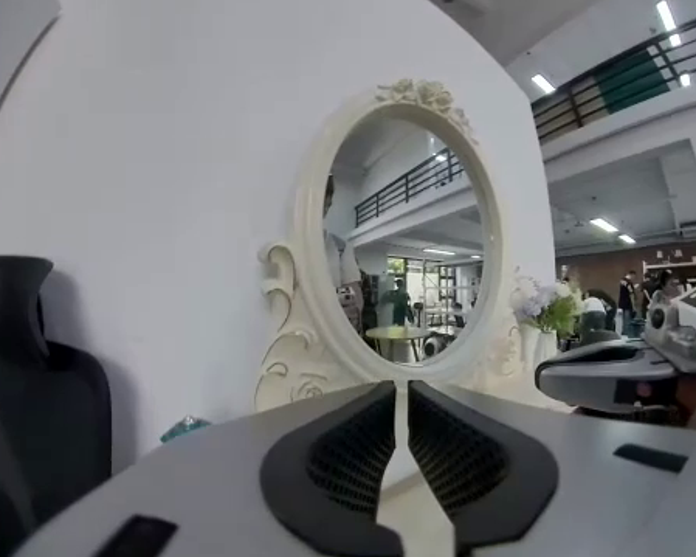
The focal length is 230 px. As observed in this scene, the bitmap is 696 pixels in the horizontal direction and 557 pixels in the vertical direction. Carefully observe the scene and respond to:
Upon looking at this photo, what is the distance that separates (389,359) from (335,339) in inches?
4.71

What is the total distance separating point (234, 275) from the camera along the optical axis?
1.113 ft

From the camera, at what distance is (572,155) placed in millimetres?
1686

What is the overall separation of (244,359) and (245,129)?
0.360m

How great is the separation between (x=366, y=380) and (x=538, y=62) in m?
5.530

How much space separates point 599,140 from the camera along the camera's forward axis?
1.346m

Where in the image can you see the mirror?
(413,247)

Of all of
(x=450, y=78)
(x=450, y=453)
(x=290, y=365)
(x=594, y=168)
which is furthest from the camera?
(x=594, y=168)

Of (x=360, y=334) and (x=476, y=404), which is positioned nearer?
(x=476, y=404)

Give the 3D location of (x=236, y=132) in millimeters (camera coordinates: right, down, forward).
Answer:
(-193, -232, 338)

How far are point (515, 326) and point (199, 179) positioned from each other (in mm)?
776

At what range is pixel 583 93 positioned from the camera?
4.732 feet

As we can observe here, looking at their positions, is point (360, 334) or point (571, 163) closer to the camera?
point (360, 334)

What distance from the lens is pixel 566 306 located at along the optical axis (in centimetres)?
46.8

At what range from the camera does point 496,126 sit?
58.0 centimetres

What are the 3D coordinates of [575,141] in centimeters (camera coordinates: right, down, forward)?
(247.2, -153.1, 157.3)

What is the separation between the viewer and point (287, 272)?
0.353 meters

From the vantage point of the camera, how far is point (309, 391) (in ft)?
1.138
